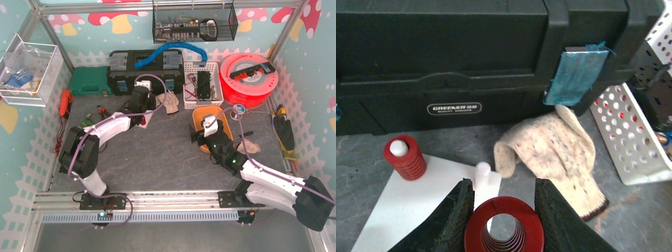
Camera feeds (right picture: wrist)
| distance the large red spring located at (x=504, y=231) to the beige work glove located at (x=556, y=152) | 10.4 cm |
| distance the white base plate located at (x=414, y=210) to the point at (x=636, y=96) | 35.0 cm |
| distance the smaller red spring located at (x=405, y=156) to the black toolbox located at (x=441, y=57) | 9.6 cm |
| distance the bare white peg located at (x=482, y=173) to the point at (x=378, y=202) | 12.4 cm |
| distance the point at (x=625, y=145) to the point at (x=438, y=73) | 22.8 cm |
